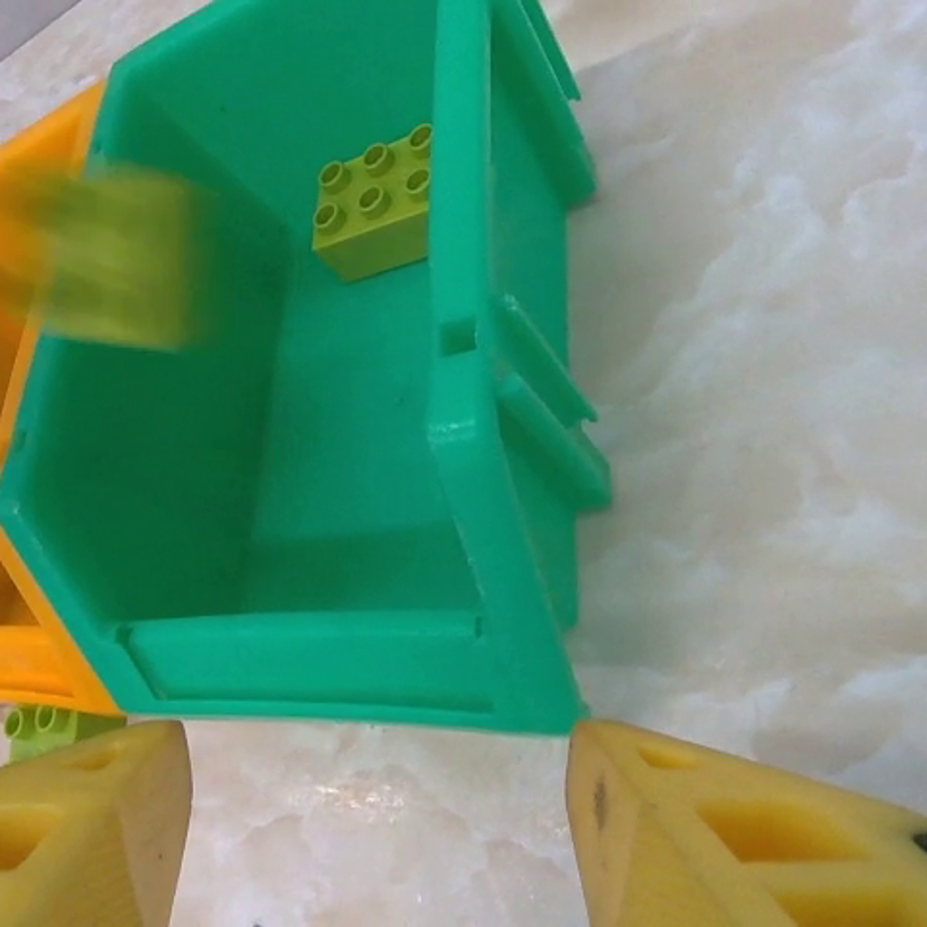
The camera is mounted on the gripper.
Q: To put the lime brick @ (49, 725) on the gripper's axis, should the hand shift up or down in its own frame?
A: Down
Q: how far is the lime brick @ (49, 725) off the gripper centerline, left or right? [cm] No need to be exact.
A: Left: 10 cm
